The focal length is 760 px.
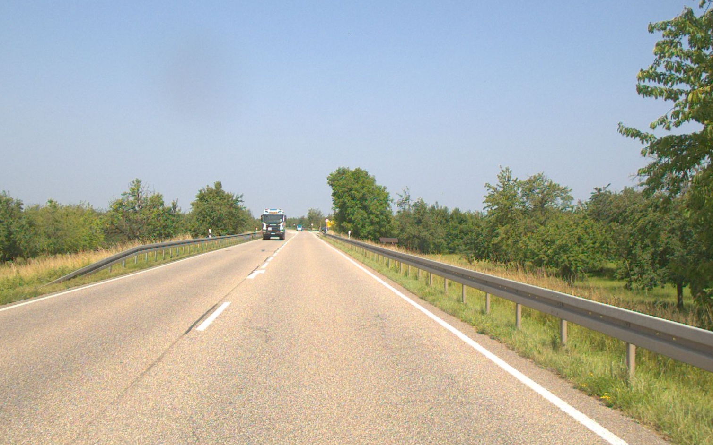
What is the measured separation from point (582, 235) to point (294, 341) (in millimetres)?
52411

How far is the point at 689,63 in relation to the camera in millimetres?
11156

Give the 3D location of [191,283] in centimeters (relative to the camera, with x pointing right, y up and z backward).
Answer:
(-443, -157, -2033)

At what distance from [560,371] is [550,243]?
5191 centimetres

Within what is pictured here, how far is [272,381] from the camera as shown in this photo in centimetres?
750

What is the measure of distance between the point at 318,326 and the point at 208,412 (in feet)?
18.2

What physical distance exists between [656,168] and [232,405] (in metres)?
9.05

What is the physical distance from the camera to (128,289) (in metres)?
17.9

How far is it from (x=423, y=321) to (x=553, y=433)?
6757 millimetres

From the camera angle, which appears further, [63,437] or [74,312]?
[74,312]

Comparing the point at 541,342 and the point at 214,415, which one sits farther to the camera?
the point at 541,342

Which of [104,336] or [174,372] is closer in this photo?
[174,372]

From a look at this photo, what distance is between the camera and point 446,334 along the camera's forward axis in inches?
439

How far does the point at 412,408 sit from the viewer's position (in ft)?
21.4

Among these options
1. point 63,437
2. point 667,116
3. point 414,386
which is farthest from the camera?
point 667,116

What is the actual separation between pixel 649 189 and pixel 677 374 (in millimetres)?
4234

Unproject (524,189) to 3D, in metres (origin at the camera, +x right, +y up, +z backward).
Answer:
(15.58, 2.95, -71.65)

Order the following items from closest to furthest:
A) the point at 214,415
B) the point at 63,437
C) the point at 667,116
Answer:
the point at 63,437 < the point at 214,415 < the point at 667,116

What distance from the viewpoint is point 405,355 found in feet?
30.3

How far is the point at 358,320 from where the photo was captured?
12566 millimetres

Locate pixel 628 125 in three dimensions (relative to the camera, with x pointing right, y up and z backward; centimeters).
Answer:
(477, 162, -1361)

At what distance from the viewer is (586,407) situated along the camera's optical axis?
671 centimetres

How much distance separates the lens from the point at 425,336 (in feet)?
35.6
